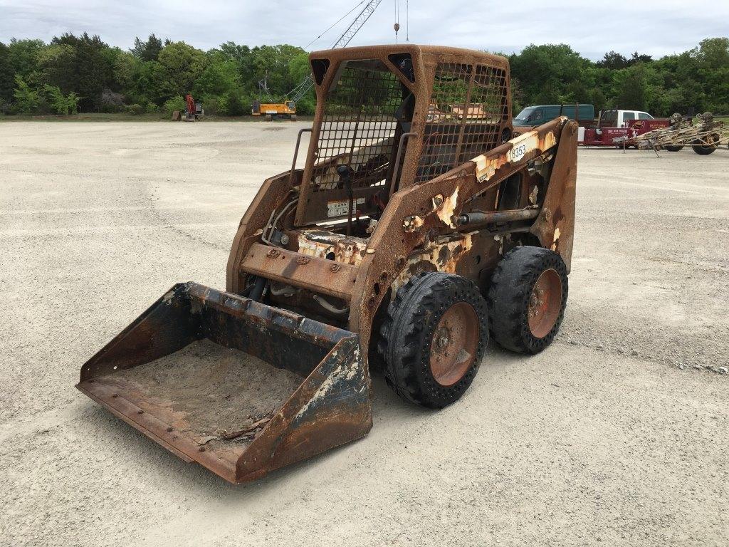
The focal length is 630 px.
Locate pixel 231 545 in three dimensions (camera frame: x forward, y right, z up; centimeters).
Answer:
(285, -60, -122)

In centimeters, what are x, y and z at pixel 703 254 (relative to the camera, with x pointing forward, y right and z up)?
(778, 416, 23)

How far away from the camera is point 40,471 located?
11.3 feet

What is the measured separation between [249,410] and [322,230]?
157 centimetres

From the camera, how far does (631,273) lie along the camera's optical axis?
7078mm

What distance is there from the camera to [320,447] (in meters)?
3.36

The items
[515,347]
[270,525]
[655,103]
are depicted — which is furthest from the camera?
[655,103]

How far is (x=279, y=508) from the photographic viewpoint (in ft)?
10.2

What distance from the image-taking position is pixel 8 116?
39.2m

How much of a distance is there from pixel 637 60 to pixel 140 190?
58891mm

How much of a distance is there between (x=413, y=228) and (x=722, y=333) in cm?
303

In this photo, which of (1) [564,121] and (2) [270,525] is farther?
(1) [564,121]

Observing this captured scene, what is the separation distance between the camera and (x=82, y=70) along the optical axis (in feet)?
151

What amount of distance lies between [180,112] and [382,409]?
123 ft

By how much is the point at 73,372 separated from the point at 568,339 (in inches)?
152

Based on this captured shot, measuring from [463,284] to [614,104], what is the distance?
155ft

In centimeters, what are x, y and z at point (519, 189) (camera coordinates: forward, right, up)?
(518, 126, 68)

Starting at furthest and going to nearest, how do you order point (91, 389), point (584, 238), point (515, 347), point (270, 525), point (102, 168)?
point (102, 168) > point (584, 238) > point (515, 347) > point (91, 389) > point (270, 525)

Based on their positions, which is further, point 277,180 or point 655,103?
point 655,103

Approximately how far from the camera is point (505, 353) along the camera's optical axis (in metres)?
4.92

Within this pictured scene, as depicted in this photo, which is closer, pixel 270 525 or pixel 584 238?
pixel 270 525

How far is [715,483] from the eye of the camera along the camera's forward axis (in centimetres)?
325

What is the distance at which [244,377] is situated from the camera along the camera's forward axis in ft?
13.6
